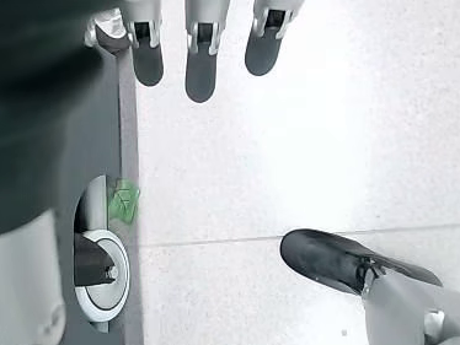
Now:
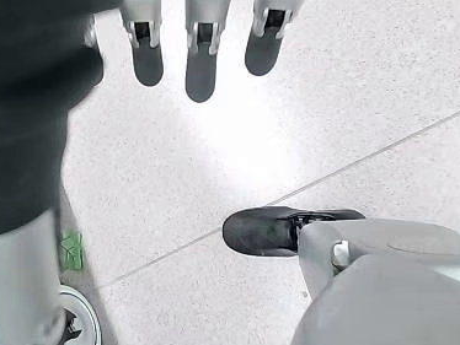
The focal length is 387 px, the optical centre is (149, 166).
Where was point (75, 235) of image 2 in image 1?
[134, 190]
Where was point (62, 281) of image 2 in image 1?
[108, 227]
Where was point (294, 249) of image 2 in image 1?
[356, 289]
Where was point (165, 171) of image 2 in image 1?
[244, 161]
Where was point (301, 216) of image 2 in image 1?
[374, 259]
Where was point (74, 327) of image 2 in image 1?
[111, 274]
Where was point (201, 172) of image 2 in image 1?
[280, 176]
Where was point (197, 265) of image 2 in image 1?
[243, 263]
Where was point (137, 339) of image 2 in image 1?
[160, 306]
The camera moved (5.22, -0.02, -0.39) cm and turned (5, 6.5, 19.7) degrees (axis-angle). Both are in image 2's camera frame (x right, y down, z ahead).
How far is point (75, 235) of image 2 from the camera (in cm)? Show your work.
Match in image 1: (134, 190)
Lens distortion: small
Corrected for the turn = (134, 190) rotated by (-5, -6.5, -19.7) degrees = (105, 235)
Disparity in x = 105 - 75 = 30 px
Pixels from centre = 105 - 149 = -44 px
Depth = (focal length * move right - pixels from centre * move ahead) / disparity = (387 * 5.22 - (-44) * (-0.39)) / 30 = (2020.14 - 17.16) / 30 = 2002.98 / 30 = 66.8 cm
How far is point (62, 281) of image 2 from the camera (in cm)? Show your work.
Match in image 1: (108, 227)
Lens distortion: small
Corrected for the turn = (108, 227) rotated by (-5, -6.5, -19.7) degrees = (92, 281)
Disparity in x = 92 - 62 = 30 px
Pixels from centre = 92 - 149 = -57 px
Depth = (focal length * move right - pixels from centre * move ahead) / disparity = (387 * 5.22 - (-57) * (-0.39)) / 30 = (2020.14 - 22.23) / 30 = 1997.91 / 30 = 66.6 cm
